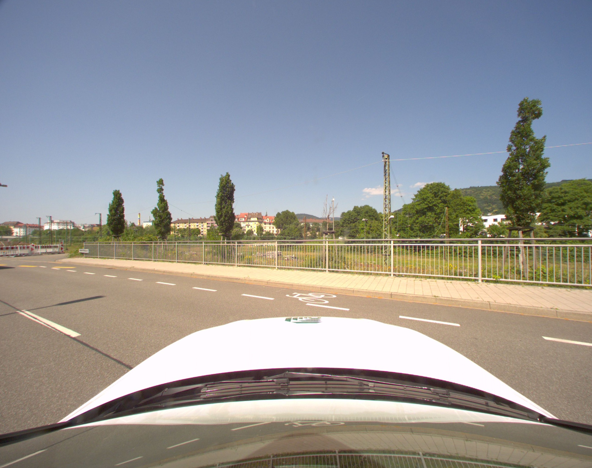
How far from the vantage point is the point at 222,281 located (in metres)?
8.37

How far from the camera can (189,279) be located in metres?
8.85

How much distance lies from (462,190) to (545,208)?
779 inches

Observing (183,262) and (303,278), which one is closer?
(303,278)

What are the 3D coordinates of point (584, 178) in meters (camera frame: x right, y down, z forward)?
(74.34, -13.97, 57.97)

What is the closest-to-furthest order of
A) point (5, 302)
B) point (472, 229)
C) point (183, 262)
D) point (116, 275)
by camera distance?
point (5, 302) < point (116, 275) < point (183, 262) < point (472, 229)

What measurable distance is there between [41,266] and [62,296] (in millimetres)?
11831

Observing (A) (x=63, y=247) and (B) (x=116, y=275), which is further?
(A) (x=63, y=247)

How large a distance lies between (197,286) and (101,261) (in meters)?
13.7

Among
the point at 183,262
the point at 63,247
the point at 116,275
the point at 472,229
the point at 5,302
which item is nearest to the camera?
the point at 5,302

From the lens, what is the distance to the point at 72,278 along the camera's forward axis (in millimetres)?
9267

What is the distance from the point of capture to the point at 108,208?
2050 centimetres

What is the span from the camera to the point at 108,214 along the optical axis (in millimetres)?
20477

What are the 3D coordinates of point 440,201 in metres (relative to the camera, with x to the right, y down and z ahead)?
(47.15, -10.39, 74.21)

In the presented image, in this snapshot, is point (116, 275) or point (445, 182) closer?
point (116, 275)

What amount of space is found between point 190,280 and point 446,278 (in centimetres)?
916

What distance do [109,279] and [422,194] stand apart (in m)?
88.0

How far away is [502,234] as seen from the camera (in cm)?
6329

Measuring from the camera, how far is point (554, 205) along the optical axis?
58.5m

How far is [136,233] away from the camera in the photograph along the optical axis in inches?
1256

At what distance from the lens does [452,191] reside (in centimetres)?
7565

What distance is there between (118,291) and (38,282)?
499 cm

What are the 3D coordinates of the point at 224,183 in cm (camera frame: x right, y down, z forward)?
(-475, -305, 1394)
